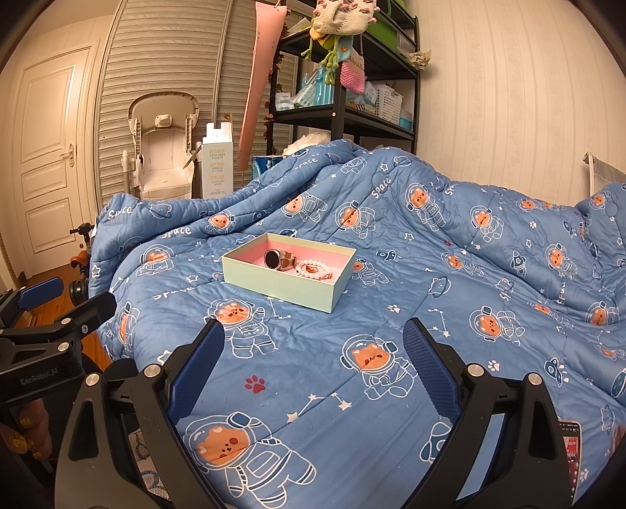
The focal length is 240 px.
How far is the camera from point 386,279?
17.35 inches

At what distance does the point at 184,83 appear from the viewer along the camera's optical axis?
1163 mm

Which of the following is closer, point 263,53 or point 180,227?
point 180,227

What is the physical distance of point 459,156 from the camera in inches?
45.47

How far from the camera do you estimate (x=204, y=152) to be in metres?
0.720

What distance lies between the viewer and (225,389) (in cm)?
20.1

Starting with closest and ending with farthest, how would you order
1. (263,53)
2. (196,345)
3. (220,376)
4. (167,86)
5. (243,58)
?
(196,345), (220,376), (263,53), (167,86), (243,58)

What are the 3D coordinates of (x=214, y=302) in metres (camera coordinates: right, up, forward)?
(-0.147, -0.076, 0.337)

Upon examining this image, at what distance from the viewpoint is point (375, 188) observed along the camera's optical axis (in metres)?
0.593

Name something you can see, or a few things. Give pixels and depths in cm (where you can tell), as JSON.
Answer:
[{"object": "pale green box", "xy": [274, 284], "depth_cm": 36.1}, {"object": "blue quilt", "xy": [450, 298], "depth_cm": 37.5}, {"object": "round watch", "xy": [273, 259], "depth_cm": 45.0}, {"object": "pale bead bracelet", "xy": [315, 270]}]

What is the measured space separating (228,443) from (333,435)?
0.304 ft

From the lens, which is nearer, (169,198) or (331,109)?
(331,109)

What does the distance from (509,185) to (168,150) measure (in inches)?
81.24

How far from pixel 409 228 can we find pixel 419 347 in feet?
1.795

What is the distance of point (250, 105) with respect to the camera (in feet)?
2.887

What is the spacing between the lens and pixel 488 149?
100.3 centimetres

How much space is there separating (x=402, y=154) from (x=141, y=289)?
0.703m

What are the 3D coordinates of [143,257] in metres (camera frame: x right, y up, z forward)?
(-0.348, -0.010, 0.407)
